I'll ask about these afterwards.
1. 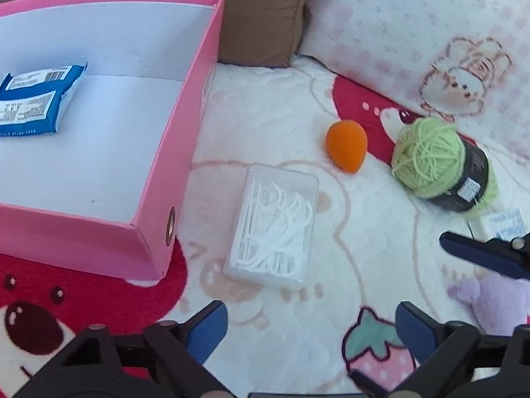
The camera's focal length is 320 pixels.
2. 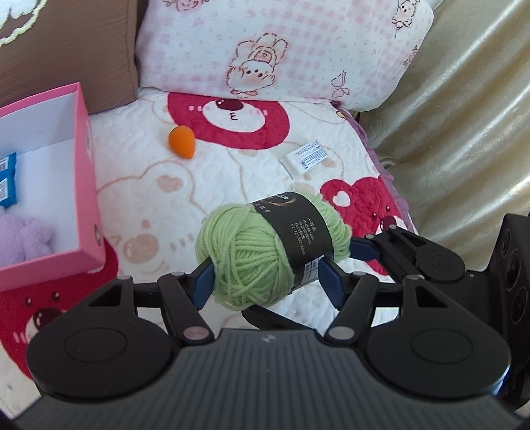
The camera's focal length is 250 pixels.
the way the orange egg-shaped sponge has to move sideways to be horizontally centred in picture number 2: right.
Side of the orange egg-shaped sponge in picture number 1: right.
